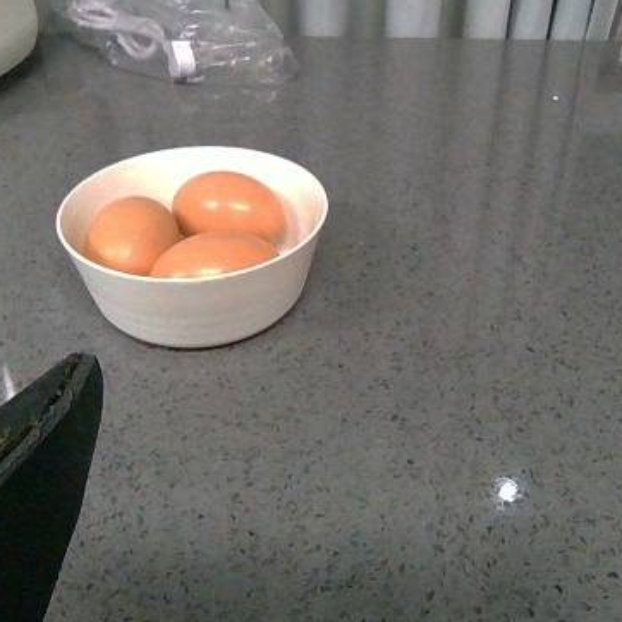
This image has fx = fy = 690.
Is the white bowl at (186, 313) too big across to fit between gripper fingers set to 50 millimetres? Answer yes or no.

yes

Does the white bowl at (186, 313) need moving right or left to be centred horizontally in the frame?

right

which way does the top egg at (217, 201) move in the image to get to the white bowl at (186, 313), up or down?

down

